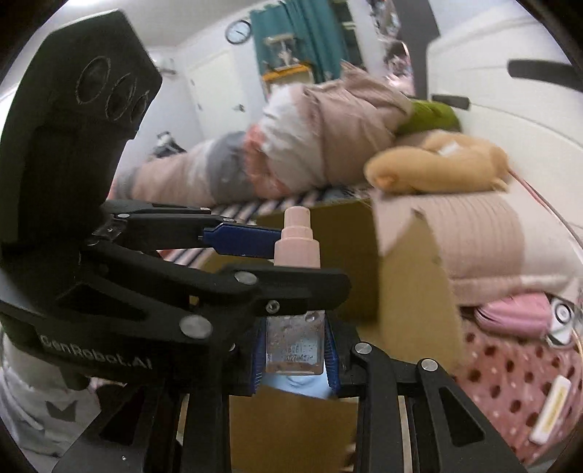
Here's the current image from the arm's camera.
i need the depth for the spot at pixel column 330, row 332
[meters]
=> That's 0.087 meters.
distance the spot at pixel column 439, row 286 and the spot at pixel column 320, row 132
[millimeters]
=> It comes to 537 millimeters.
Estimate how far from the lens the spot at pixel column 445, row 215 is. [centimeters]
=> It's roughly 27.6 centimeters from the lens.
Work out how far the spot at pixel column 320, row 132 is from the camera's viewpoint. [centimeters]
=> 53.8 centimeters, roughly.
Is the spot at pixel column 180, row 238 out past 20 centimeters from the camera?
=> no
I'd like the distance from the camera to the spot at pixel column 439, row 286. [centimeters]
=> 11.7 centimeters or so.
